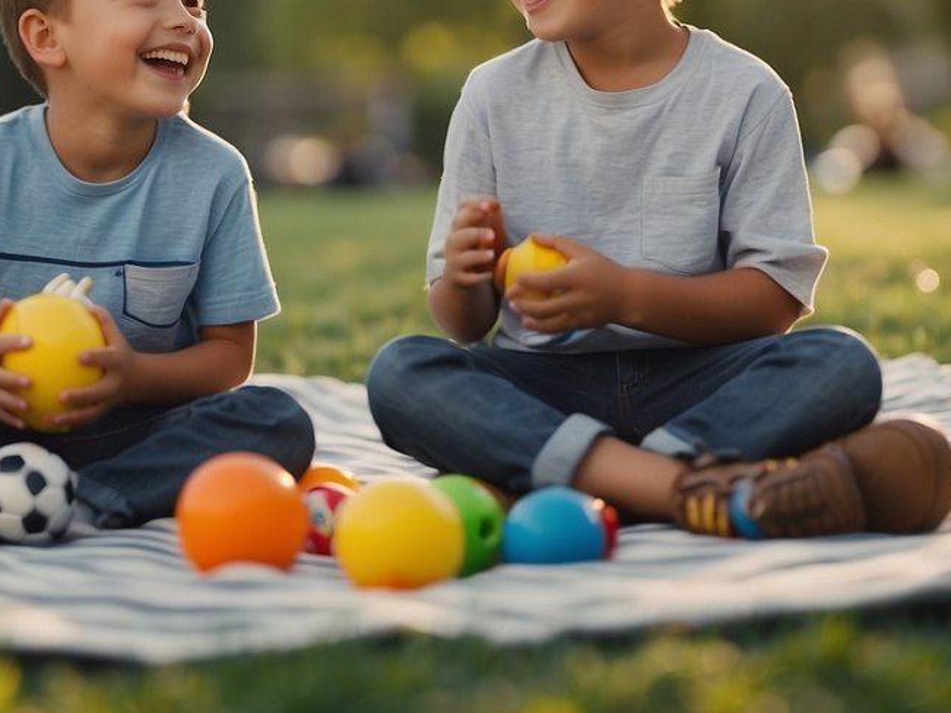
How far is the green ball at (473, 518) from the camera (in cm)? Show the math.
Edge pixels: (454, 474), (483, 570)
Physical span ≈ 17.8 cm
Span in the image = √((483 - 454)² + (570 - 474)²) = 100 px
Focal length ≈ 1640 px
Depth = focal length × physical span / span in the image = 1640 × 17.8 / 100 = 291.9 cm
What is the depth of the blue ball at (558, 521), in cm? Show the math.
Edge pixels: (502, 526), (616, 526)
Physical span ≈ 20.3 cm
Span in the image = 616 - 502 = 114 px
Depth = focal length × physical span / span in the image = 1640 × 20.3 / 114 = 292.0 cm
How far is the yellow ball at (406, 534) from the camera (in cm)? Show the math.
Edge pixels: (333, 534), (464, 534)
Physical span ≈ 22.1 cm
Span in the image = 464 - 333 = 131 px
Depth = focal length × physical span / span in the image = 1640 × 22.1 / 131 = 276.7 cm
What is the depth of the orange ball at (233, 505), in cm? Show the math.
Edge pixels: (175, 513), (307, 513)
Physical span ≈ 22.7 cm
Span in the image = 307 - 175 = 132 px
Depth = focal length × physical span / span in the image = 1640 × 22.7 / 132 = 282.0 cm
